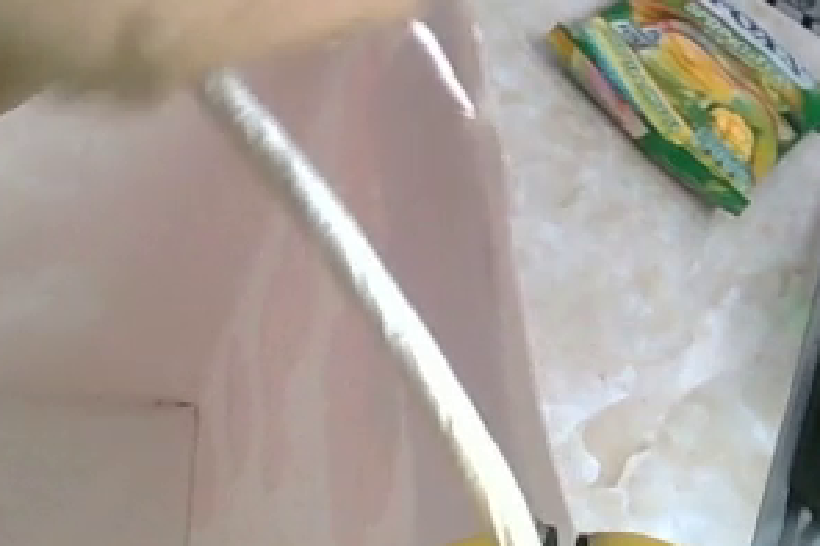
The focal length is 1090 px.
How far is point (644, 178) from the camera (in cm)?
56.7
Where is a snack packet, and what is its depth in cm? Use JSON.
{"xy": [705, 92], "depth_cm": 57.9}
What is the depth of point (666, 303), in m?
0.525
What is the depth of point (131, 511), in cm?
36.9
